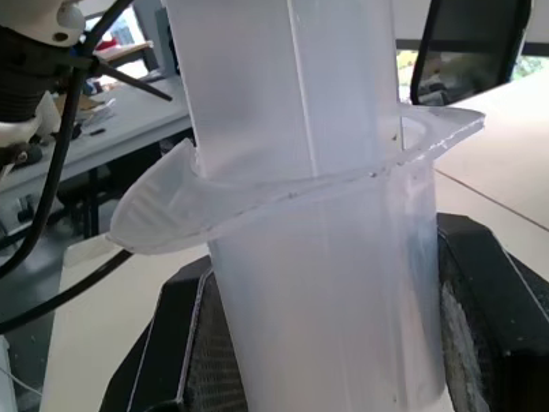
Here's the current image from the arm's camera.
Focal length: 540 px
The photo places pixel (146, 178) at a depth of 9.0 cm.
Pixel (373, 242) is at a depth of 7.3 cm.
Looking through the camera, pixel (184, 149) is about 9.1 cm away.
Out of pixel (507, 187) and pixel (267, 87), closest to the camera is pixel (267, 87).
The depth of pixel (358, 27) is 7.0 cm.
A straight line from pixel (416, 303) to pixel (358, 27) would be 4.0 cm long.
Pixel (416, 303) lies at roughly 7.8 cm from the camera.
